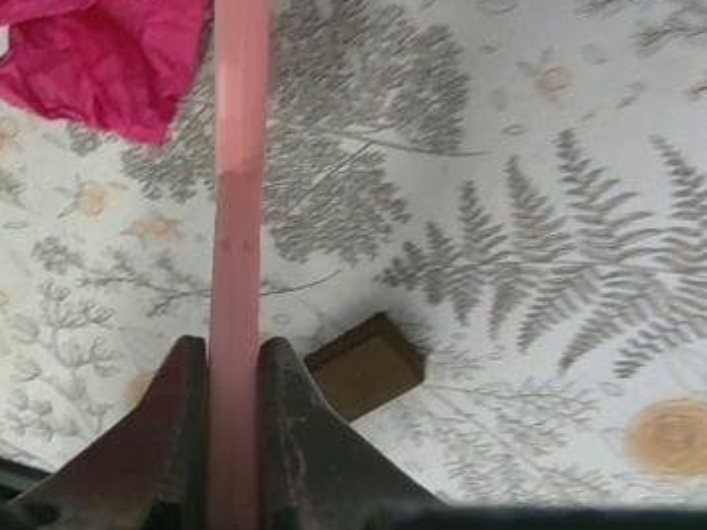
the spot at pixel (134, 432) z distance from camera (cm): 9.8
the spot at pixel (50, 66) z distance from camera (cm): 27.9
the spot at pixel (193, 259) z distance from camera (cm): 34.3
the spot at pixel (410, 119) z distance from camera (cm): 30.5
